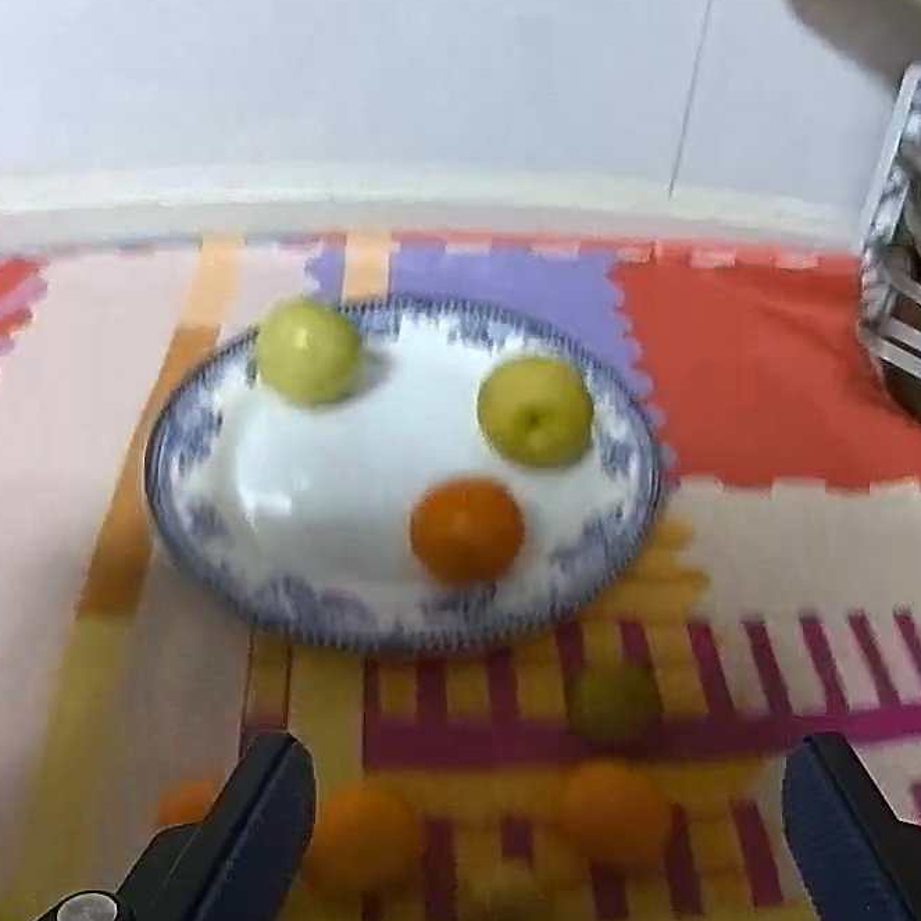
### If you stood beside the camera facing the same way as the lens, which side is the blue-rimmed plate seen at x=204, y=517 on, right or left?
left

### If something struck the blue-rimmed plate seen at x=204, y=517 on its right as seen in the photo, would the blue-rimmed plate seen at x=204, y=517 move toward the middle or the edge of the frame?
the edge

